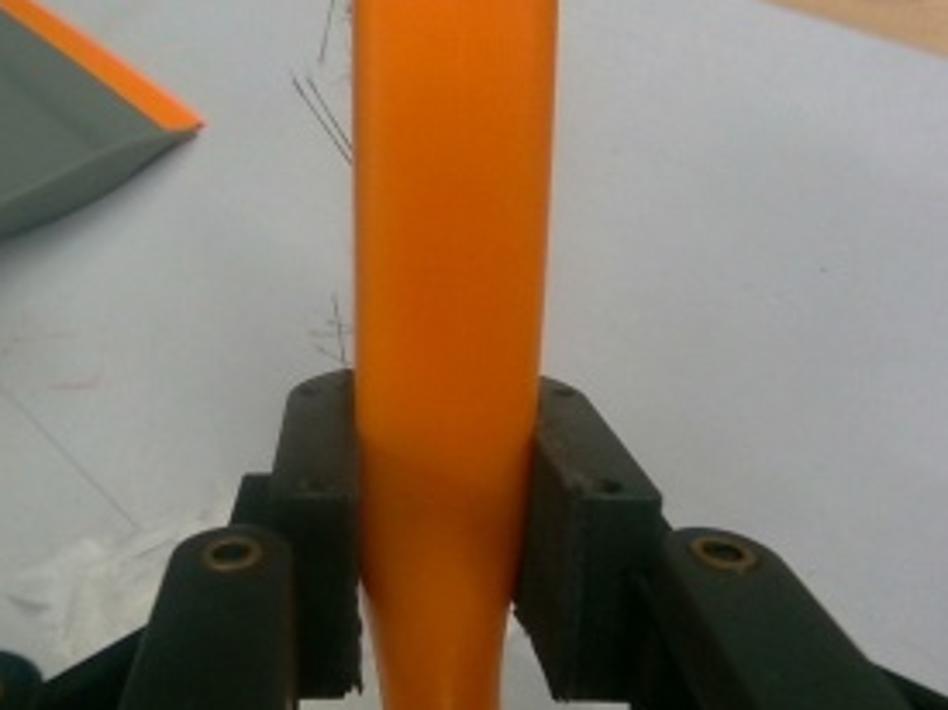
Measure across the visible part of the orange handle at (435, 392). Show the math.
True size ≈ 2.1 cm
Edge pixels: (356, 392), (536, 392)
Apparent size = 536 − 356 = 180 px
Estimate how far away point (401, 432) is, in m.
0.086
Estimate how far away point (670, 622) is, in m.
0.068
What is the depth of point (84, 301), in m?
0.291
